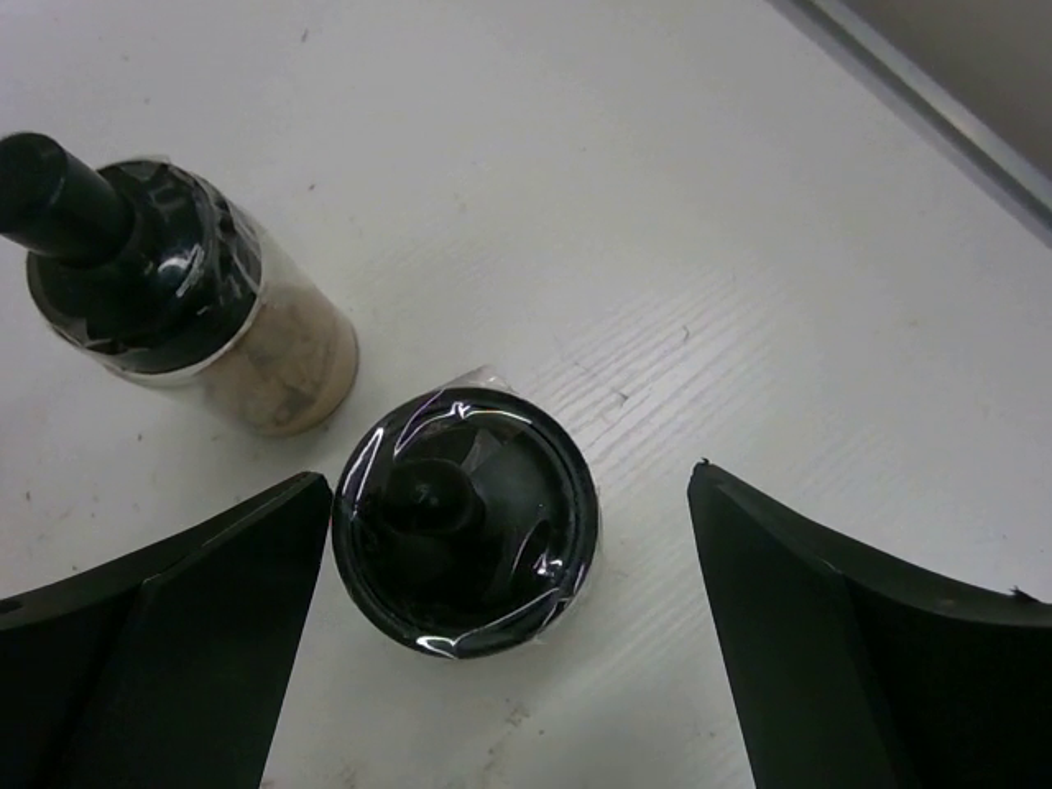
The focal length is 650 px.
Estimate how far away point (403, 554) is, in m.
0.141
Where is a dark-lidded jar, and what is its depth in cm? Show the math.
Pixel: (152, 272)
Opposite edges: (120, 375), (213, 188)
Apparent size = √((213 − 120)² + (375 − 188)²) = 209 px
Actual size ≈ 5.9 cm
Depth = focal length × actual size ÷ apparent size = 650 × 5.9 ÷ 209 = 18.3 cm
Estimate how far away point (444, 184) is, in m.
0.297
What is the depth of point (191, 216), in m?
0.174
